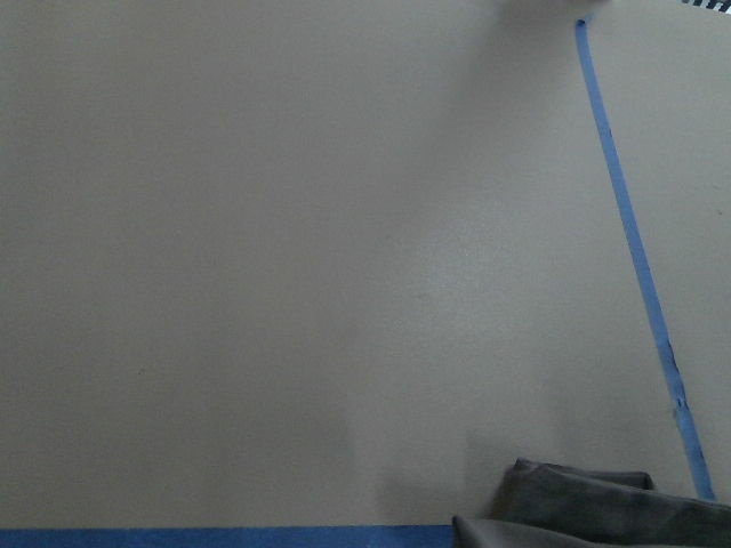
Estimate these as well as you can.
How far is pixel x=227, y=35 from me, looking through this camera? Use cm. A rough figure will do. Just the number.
32
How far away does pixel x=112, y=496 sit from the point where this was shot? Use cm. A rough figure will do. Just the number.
21
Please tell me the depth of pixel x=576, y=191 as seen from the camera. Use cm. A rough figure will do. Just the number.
33
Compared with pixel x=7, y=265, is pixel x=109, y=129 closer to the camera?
no
